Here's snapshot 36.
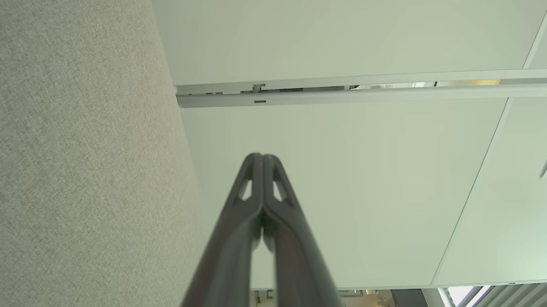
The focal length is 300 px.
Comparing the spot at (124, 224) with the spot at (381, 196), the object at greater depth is the spot at (381, 196).
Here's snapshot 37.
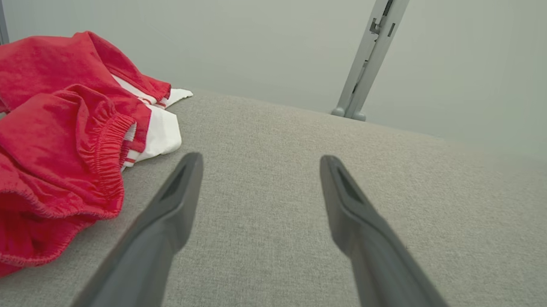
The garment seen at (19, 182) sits 147 millimeters from the camera.
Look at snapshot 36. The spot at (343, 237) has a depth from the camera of 1269 millimeters.
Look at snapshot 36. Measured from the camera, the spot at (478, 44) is 795 millimeters away.
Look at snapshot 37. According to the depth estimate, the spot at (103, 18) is 731 millimeters from the camera.
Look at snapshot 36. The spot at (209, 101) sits 877 millimeters from the camera.
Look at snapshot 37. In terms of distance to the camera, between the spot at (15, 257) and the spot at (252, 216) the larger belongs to the spot at (252, 216).
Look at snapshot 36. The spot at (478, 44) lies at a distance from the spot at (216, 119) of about 755 millimeters.
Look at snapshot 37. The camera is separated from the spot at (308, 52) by 806 millimeters.
